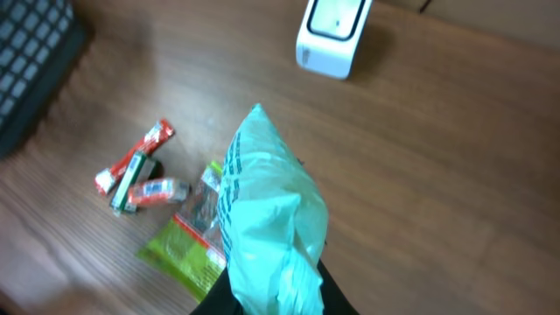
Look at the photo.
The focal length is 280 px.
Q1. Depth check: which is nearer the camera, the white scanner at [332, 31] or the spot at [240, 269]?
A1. The spot at [240, 269]

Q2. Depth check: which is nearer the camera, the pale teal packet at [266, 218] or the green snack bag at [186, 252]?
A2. The pale teal packet

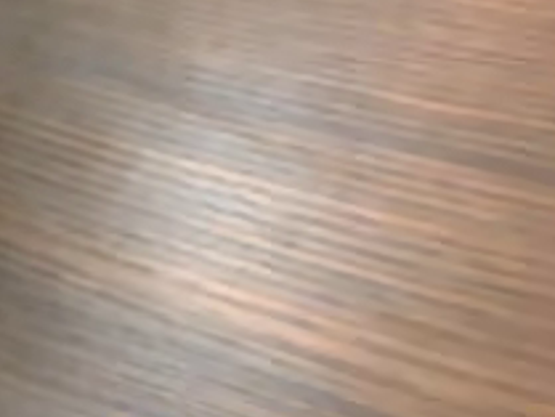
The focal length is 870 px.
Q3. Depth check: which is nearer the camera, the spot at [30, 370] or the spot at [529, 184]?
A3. The spot at [529, 184]

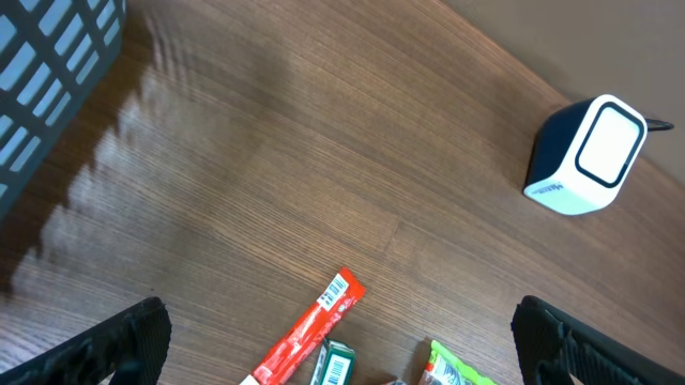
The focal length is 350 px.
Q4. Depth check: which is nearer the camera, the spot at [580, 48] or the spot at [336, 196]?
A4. The spot at [336, 196]

